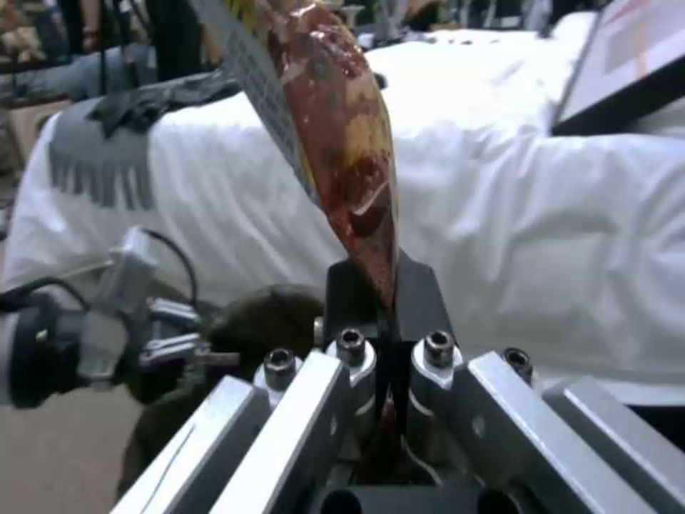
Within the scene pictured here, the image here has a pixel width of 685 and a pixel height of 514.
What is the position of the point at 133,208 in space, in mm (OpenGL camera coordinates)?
(-459, 76, -756)

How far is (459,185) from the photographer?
432 mm

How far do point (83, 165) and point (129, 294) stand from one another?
1.579ft

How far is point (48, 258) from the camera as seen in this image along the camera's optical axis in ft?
2.414

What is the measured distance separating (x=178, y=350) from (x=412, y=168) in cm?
33.7

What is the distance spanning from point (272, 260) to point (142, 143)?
1.220ft

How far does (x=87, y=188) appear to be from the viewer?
720 millimetres

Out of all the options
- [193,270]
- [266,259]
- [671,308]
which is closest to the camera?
[671,308]

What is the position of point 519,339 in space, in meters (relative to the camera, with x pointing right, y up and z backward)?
(0.200, -0.072, -0.392)

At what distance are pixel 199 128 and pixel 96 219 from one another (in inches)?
10.87

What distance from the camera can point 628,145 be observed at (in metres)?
0.347

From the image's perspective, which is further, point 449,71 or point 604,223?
point 449,71

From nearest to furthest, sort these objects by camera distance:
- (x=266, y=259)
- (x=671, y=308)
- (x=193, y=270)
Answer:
(x=671, y=308), (x=266, y=259), (x=193, y=270)

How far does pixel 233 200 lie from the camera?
69.3cm

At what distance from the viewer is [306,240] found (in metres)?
0.589

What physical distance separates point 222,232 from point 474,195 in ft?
1.673

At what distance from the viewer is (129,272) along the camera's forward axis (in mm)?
378

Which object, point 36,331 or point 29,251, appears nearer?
point 36,331

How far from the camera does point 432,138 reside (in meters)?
0.483

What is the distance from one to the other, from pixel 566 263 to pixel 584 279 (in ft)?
0.066

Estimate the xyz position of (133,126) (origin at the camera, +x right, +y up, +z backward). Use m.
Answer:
(-0.462, 0.212, -0.761)

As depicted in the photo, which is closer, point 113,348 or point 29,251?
point 113,348

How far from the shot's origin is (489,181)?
1.352ft
